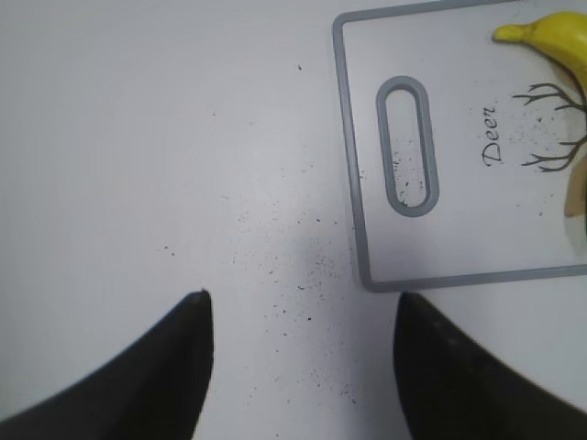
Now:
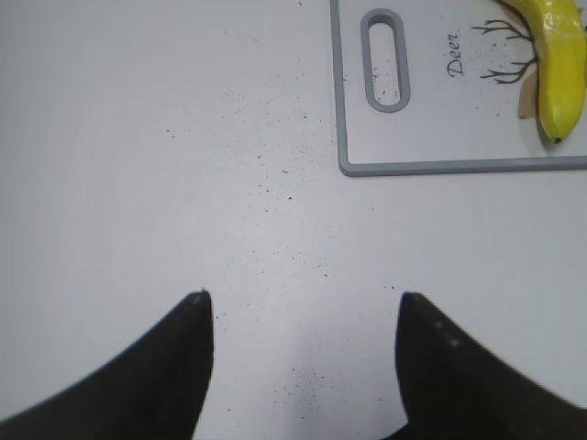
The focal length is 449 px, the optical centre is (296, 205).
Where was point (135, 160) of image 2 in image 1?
[137, 285]
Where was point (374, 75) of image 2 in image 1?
[395, 163]
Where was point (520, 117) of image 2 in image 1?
[566, 215]
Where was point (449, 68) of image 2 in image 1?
[485, 154]
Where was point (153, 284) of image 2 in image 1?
hidden
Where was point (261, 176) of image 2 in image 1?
[276, 295]
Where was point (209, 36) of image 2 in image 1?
[198, 122]
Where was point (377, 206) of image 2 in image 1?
hidden
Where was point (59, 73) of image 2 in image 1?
[33, 183]
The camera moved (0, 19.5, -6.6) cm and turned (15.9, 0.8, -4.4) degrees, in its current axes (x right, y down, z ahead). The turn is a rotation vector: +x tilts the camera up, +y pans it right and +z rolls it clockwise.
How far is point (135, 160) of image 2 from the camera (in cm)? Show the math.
Match in image 1: (137, 285)
Lens distortion: small
Corrected for the turn = (137, 285) rotated by (-15.9, -0.8, 4.4) degrees = (104, 410)
Disparity in y = 410 - 160 = 250 px
Pixels from centre = 410 - 205 = 205 px
Depth = (focal length · move down - pixels from centre · move ahead) / disparity = (449 · 19.5 - 205 · (-6.6)) / 250 = (8755.5 - (-1353)) / 250 = 10108.5 / 250 = 40.4 cm
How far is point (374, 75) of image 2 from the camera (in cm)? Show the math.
Match in image 1: (395, 163)
Lens distortion: small
Corrected for the turn = (395, 163) rotated by (-15.9, -0.8, 4.4) degrees = (388, 296)
Disparity in y = 296 - 75 = 221 px
Pixels from centre = 296 - 205 = 91 px
Depth = (focal length · move down - pixels from centre · move ahead) / disparity = (449 · 19.5 - 91 · (-6.6)) / 221 = (8755.5 - (-600.6)) / 221 = 9356.1 / 221 = 42.3 cm
